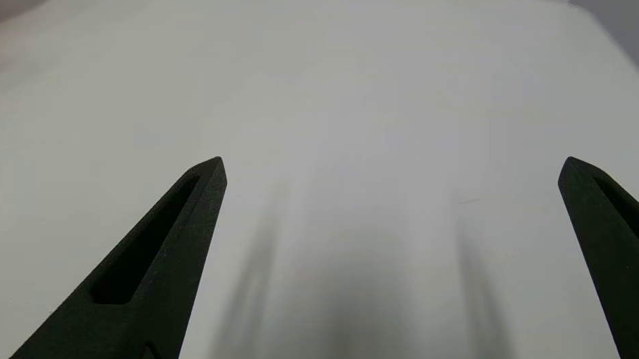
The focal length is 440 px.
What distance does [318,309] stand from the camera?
199 mm

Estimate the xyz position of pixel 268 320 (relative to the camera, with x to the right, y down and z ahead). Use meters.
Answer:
(-0.022, 0.062, 0.194)

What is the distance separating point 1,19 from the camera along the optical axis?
1.339ft

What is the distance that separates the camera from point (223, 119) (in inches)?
12.26

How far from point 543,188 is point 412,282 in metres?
0.127

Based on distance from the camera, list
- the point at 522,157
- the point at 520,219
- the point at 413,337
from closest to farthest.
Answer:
1. the point at 413,337
2. the point at 520,219
3. the point at 522,157

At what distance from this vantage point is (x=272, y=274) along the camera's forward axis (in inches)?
8.39

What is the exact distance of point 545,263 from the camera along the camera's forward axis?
0.743 ft

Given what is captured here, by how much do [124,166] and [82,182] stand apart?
0.023 meters

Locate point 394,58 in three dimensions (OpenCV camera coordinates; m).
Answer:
(0.071, -0.114, 0.410)

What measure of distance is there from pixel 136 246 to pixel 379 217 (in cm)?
16.7

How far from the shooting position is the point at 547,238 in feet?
0.790

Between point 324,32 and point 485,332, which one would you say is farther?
point 324,32

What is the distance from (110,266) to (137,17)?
1.334ft

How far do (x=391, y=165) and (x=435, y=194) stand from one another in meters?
0.036

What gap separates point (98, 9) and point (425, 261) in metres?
0.405

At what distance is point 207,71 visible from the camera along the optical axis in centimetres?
36.3

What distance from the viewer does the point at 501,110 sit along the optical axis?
13.75 inches

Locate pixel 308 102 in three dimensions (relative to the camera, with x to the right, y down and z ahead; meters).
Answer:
(-0.008, -0.059, 0.337)

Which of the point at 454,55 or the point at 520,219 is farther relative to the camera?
the point at 454,55

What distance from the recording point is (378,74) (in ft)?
1.251

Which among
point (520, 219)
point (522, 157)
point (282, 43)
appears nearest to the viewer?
point (520, 219)

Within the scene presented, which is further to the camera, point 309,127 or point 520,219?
point 309,127
